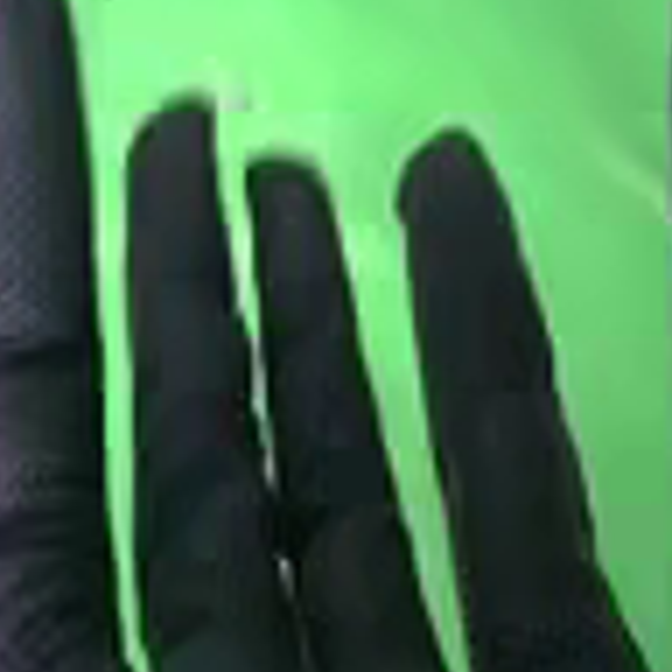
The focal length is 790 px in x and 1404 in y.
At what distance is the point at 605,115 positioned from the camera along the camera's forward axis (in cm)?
118.6

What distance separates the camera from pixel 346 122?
1126mm

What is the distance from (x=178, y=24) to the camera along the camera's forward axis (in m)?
1.076

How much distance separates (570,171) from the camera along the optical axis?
3.922ft

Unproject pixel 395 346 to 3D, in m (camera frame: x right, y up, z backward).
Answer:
(0.089, -0.007, -1.196)

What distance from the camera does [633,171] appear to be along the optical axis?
1.211 meters

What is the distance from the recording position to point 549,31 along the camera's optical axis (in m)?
1.150

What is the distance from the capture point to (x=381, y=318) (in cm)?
118.5

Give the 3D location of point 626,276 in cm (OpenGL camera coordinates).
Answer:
(45.7, 5.4, -124.5)

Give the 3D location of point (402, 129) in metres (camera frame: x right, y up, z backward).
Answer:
(0.096, 0.171, -1.143)

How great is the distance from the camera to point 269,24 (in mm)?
1086

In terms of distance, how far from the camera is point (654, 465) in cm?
133.2
